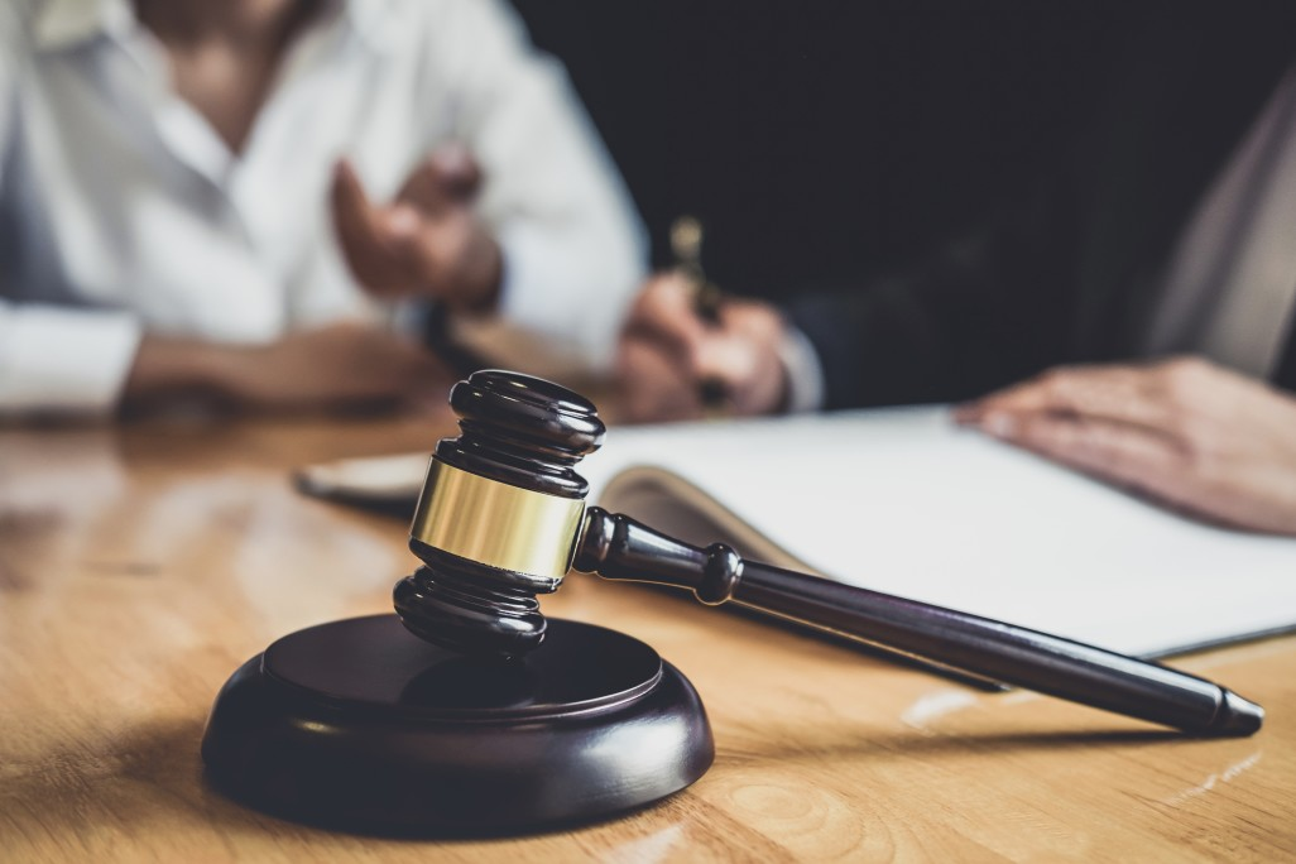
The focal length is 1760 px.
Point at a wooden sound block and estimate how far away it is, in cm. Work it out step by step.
Location: (455, 732)
Opposite edges: (206, 732), (708, 732)
Size in pixels = 708 - 206 = 502 px
Real size ≈ 10.6 cm
Depth = focal length * real size / size in pixels = 1760 * 10.6 / 502 = 37.2 cm
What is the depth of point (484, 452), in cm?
38.1
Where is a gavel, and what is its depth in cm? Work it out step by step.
Location: (550, 532)
Opposite edges: (427, 494), (1256, 720)
Size in pixels = sqrt((1256 - 427)^2 + (720 - 494)^2) = 859 px
Real size ≈ 18.7 cm
Depth = focal length * real size / size in pixels = 1760 * 18.7 / 859 = 38.3 cm
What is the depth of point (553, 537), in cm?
38.2
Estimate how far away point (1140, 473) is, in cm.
52.0
